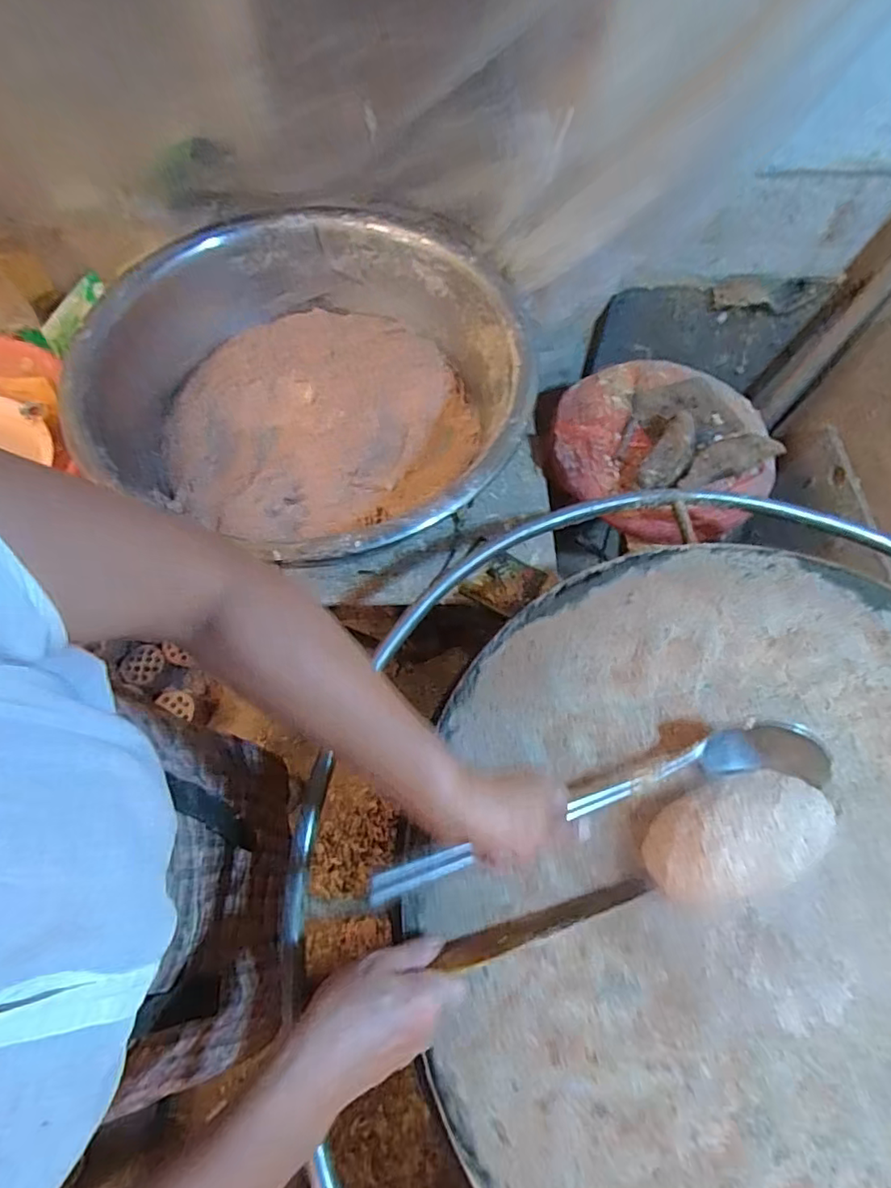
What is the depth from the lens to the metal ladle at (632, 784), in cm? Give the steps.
Edge pixels: (371, 878), (826, 752)
Actual size across the view ~ 37.5 cm
Size in pixels = sqrt((826 - 371)**2 + (878 - 752)**2) = 472 px
Focal length ~ 570 px
Depth = focal length * actual size / size in pixels = 570 * 37.5 / 472 = 45.3 cm
